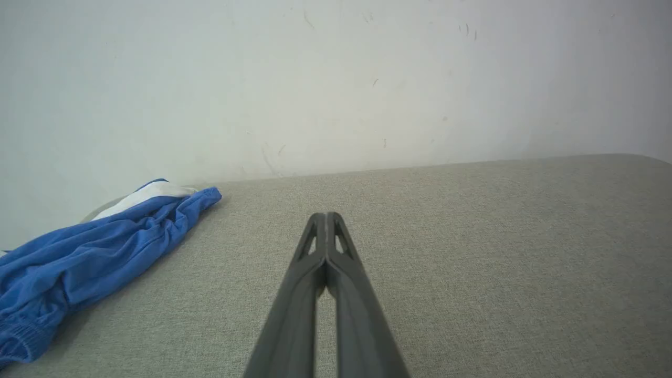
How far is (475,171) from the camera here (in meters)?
0.40

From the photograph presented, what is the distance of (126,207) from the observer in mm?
321

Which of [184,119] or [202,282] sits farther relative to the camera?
[184,119]

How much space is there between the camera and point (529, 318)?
20.8 centimetres

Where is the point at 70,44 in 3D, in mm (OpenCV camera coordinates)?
(-454, -237, 410)

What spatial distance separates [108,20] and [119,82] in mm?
105

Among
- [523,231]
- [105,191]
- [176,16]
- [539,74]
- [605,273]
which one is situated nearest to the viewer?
[605,273]

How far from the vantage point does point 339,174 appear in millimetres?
441

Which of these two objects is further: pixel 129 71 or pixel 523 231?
pixel 129 71

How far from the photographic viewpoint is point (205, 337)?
0.22m

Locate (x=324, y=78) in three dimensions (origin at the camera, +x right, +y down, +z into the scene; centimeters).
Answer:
(-2.0, -19.6, 48.4)

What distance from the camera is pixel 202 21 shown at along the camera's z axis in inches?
16.25

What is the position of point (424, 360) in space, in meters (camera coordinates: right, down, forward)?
(0.068, 0.136, 0.192)

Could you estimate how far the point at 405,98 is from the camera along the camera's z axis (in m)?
0.52

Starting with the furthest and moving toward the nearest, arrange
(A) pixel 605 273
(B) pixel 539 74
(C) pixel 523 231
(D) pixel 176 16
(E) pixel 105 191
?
(E) pixel 105 191 → (B) pixel 539 74 → (D) pixel 176 16 → (C) pixel 523 231 → (A) pixel 605 273

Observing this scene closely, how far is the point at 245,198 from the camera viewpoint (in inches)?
15.76

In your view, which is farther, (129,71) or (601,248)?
(129,71)

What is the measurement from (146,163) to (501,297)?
677 mm

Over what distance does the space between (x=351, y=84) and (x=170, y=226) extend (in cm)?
38.2

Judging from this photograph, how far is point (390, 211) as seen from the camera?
33.8cm

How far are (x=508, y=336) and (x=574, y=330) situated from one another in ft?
0.18

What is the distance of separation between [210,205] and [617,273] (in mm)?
478

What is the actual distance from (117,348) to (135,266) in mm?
80
